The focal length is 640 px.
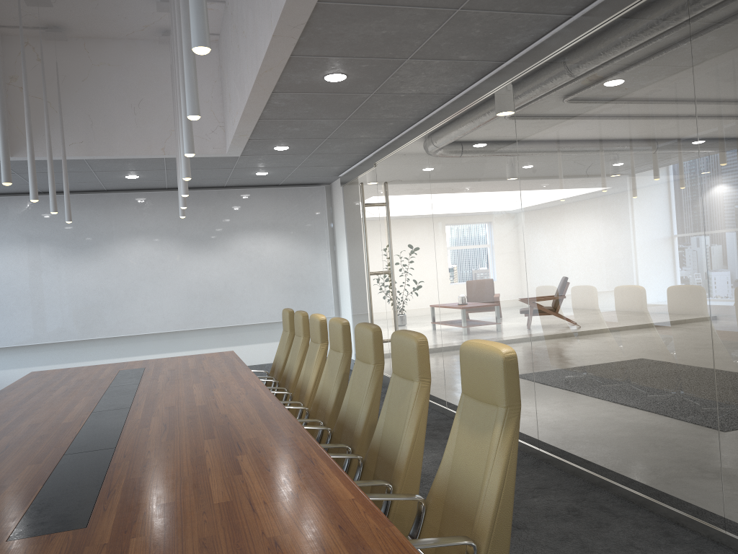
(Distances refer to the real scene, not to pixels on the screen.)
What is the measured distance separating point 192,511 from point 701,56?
11.7 feet

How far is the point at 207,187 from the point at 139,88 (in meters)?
3.32

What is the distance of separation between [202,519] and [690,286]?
3075mm

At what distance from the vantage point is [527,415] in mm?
5784

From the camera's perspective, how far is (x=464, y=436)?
114 inches

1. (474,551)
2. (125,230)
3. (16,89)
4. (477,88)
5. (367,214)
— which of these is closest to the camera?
(474,551)

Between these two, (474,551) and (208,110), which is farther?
(208,110)

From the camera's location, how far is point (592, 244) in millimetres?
4723

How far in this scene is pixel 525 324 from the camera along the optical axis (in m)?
5.72

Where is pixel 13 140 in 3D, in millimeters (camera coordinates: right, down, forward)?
(-4384, -1684, 7878)

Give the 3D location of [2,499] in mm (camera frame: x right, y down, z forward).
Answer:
(-1572, 954, 2742)

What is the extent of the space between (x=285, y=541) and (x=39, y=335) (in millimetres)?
10010

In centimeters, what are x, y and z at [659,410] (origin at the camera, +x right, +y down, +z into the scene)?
(190, 87, 418)

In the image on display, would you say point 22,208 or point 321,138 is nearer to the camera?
point 321,138

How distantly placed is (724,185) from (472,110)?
3.19 metres

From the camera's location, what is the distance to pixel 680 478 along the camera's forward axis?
4.04m

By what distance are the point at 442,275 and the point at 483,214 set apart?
1.26 m

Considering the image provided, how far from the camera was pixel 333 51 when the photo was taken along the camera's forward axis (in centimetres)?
503

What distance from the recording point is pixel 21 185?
9967 millimetres

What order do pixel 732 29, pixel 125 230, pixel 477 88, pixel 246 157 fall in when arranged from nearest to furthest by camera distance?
pixel 732 29
pixel 477 88
pixel 246 157
pixel 125 230

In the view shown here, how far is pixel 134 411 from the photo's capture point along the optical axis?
4.51m

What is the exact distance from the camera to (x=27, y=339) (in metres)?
10.6

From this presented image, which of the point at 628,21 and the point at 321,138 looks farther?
the point at 321,138
